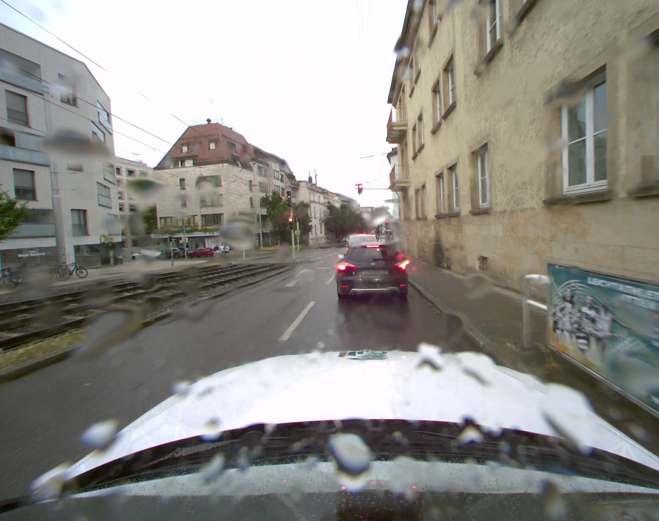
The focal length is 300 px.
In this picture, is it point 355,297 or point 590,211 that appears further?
point 355,297

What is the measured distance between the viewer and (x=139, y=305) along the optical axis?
860 cm

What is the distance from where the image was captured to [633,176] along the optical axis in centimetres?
333

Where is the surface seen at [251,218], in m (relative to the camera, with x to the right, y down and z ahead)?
(-14.43, -8.03, 57.84)

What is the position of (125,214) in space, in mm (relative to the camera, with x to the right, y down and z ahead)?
(-46957, -10823, 73729)

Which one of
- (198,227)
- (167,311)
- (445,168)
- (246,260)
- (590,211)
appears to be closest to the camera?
(590,211)

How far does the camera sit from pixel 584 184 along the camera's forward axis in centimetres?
439

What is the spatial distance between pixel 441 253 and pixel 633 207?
9596 millimetres

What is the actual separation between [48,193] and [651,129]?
35.7 metres

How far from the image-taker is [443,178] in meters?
11.5

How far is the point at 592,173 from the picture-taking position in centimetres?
424

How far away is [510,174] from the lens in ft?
20.6

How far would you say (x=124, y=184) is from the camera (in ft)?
241

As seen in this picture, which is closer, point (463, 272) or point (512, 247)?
point (512, 247)

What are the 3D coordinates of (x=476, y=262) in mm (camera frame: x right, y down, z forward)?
(4532, 63, 8704)

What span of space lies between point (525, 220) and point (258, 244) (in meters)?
56.3

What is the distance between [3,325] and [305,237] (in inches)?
2715

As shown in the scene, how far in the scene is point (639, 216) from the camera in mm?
3288

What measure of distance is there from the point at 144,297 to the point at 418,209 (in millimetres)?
14539

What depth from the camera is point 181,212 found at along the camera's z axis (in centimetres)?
5313

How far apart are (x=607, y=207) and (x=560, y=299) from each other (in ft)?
7.19

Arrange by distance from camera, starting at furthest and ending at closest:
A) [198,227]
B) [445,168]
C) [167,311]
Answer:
[198,227]
[445,168]
[167,311]

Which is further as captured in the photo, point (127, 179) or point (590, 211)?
point (127, 179)
